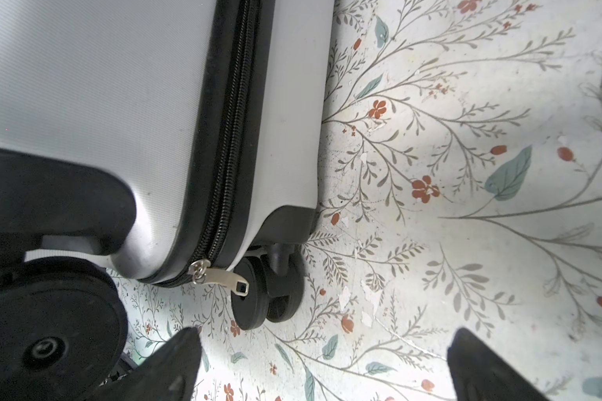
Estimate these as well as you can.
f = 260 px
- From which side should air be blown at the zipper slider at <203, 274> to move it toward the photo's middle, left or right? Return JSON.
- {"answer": "left"}
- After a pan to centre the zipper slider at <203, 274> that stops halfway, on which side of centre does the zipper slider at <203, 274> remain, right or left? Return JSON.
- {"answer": "left"}
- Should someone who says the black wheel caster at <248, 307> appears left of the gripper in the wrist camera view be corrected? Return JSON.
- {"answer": "no"}
